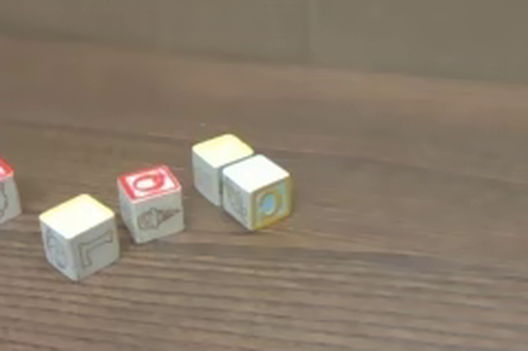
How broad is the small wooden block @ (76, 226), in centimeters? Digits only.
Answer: 3.9
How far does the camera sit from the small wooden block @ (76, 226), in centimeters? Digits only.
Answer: 37.9
